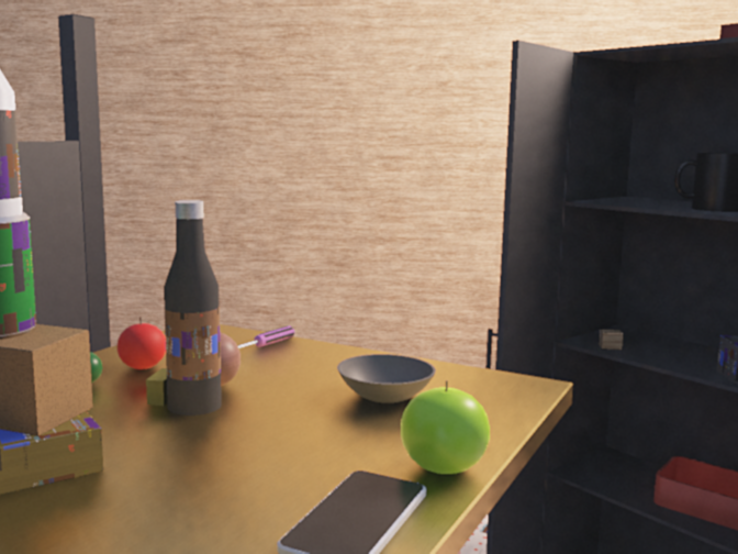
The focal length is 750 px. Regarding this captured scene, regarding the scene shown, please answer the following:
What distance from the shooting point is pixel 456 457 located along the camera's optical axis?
66.3 cm

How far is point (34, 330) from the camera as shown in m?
0.696

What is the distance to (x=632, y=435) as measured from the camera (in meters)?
1.857

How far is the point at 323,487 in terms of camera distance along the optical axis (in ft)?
2.167

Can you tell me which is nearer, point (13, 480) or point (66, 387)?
point (13, 480)

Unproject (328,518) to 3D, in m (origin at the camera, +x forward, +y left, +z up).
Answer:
(0.592, 0.032, -0.189)

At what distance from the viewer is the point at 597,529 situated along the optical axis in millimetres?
1953

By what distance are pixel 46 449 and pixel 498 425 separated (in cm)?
45.0

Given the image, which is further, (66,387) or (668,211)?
(668,211)

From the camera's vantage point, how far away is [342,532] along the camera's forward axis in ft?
1.875

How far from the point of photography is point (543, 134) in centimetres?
151.9

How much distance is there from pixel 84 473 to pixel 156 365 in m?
0.327

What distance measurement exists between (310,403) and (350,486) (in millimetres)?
224

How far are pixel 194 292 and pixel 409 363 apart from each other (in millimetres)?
288

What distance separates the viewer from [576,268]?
170.7 centimetres

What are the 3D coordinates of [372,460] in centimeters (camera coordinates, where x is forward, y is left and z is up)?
(71.9, -0.3, -17.4)

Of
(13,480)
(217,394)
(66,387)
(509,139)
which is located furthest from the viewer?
(509,139)
